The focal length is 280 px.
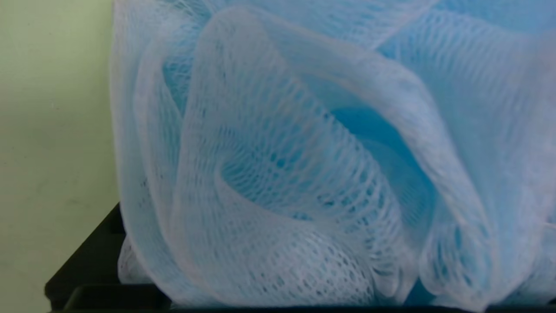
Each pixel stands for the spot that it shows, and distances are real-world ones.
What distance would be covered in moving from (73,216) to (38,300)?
4.1 cm

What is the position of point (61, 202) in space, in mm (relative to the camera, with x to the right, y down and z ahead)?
(-93, 19, 119)

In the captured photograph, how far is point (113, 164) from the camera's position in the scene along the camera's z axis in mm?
120

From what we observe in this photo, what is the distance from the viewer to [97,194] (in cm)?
12.1

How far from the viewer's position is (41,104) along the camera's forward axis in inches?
4.48

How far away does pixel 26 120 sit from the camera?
4.48 inches

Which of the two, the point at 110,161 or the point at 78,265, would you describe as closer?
the point at 78,265

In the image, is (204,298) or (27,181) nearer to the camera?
(204,298)

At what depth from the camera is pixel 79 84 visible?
115mm

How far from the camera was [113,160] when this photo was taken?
120mm

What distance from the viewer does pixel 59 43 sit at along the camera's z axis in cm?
11.2

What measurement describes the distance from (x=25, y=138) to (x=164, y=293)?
10.3 cm

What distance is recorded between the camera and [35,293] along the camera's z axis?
122 millimetres

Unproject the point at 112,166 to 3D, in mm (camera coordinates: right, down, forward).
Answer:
(-71, 4, 121)

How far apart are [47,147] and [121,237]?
76 millimetres

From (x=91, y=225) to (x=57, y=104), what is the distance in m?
0.053

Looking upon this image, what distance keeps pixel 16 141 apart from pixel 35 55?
0.036m

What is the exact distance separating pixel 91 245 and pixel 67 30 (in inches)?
3.65

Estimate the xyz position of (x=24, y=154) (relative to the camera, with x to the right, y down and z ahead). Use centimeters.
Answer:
(-10.5, -0.1, 11.5)

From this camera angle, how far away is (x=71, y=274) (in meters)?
0.064
